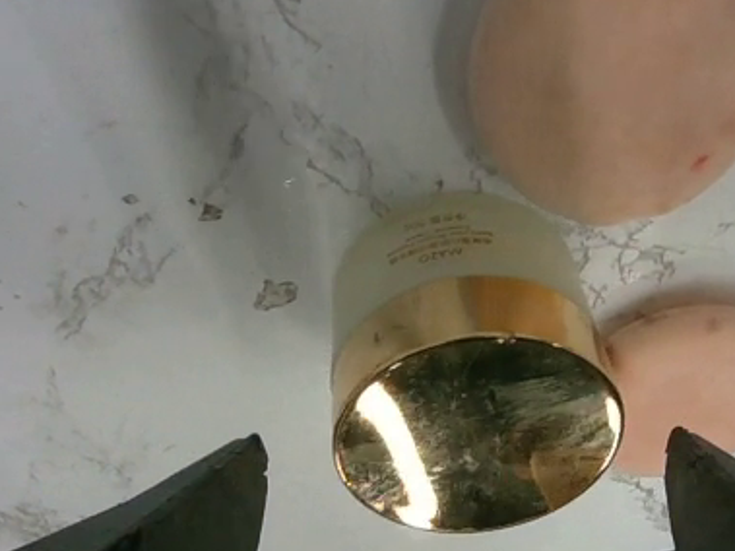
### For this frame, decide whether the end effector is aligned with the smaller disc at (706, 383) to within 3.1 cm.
no

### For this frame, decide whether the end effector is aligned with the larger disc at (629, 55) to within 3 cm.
no

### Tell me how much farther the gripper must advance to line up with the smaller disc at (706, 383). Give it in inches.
1.4 in

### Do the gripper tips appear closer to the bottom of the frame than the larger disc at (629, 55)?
yes

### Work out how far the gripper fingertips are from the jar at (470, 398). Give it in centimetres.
1.9 cm

